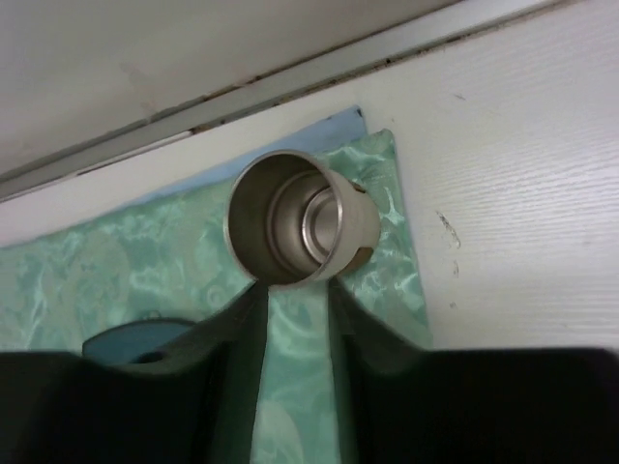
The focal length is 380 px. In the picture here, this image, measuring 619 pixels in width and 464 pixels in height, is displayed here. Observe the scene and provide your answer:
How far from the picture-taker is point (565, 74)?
0.221 m

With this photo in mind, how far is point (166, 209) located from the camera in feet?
1.154

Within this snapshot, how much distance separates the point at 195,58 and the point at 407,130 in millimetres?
183

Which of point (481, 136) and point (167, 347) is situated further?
point (481, 136)

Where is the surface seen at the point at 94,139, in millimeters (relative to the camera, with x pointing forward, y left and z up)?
(439, 252, 110)

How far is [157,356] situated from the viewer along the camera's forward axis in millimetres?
75

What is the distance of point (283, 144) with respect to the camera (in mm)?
299

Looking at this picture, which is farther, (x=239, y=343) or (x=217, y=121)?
(x=217, y=121)

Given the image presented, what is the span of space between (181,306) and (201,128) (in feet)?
0.550

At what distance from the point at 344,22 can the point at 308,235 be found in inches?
6.32

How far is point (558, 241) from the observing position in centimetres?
21.9

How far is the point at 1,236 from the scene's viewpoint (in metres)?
0.511

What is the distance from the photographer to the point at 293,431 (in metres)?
0.289

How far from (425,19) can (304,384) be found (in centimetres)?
27.9

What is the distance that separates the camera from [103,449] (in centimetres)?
3.8

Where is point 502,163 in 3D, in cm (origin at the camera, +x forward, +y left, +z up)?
(23.4, -11.8, 4.4)

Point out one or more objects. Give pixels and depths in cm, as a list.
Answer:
- cup (300, 217): 27.3 cm

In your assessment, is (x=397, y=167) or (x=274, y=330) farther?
(x=274, y=330)
